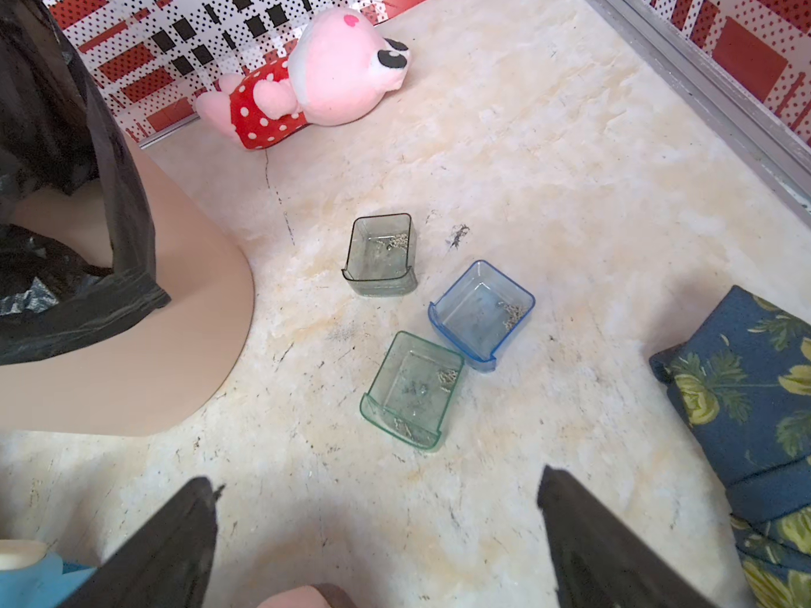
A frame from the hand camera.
<question>Quick one: lateral offset from the jaws to the floral cloth @ (760, 378)?</question>
<answer>Right: 189 mm</answer>
<question>Robot self-check: advance 420 mm in gripper direction; still short of the pink plush @ (321, 87)?</question>
<answer>No</answer>
<question>From the camera's perspective on the wrist, up or down to point at the pink plush @ (321, 87)?</question>
<answer>Up</answer>
<question>For the next grasp on the pink plush @ (321, 87), shift left or shift right?</question>
<answer>Left</answer>
<question>how far do I still have to push forward to be even with the floral cloth @ (760, 378)</question>
<answer>92 mm</answer>
